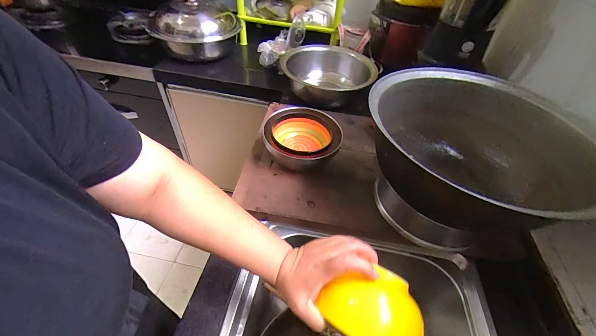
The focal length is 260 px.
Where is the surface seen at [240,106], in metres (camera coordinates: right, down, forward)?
(-0.221, -0.236, 0.991)

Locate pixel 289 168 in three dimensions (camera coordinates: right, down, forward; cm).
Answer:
(-1.9, 0.0, 57.1)

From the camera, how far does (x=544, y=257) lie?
18.53 inches

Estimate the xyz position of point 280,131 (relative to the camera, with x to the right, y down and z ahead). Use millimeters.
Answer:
(-42, -89, 635)

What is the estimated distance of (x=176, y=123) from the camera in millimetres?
1138

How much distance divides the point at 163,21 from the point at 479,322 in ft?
4.087

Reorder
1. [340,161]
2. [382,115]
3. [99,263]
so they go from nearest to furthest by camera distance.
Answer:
[99,263] < [382,115] < [340,161]

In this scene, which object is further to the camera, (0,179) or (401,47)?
(401,47)

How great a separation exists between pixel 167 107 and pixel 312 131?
29.87 inches

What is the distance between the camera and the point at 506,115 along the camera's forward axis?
1.645ft

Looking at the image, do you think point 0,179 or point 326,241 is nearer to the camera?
point 0,179

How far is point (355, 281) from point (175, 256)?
48.40 inches

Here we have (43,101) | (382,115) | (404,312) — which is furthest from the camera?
(382,115)

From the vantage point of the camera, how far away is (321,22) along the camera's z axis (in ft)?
3.472

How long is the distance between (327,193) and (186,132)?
849mm

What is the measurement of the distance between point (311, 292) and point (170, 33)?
1033mm

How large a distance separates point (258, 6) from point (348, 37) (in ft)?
1.358

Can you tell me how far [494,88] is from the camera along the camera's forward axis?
50.5cm

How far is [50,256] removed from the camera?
0.185 metres

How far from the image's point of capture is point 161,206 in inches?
12.22

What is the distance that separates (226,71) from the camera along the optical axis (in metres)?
0.990

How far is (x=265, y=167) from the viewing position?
23.39 inches

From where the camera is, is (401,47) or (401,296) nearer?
(401,296)
